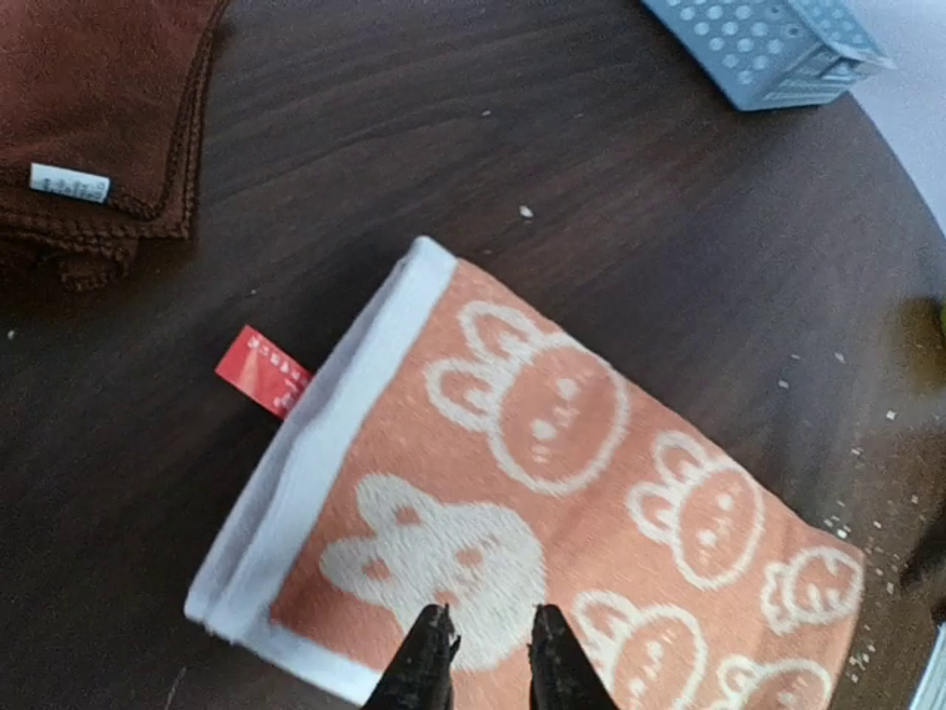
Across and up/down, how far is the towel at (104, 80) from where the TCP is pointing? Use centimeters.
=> The move is 12.6cm left and 12.7cm up.
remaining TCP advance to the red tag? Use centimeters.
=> 4.9cm in the pointing direction.
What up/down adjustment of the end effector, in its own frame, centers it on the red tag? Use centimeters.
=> Go 3.7cm up.
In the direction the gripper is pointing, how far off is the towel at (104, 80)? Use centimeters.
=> About 7.5cm, forward only.
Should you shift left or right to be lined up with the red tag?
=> Pretty sure it's left.
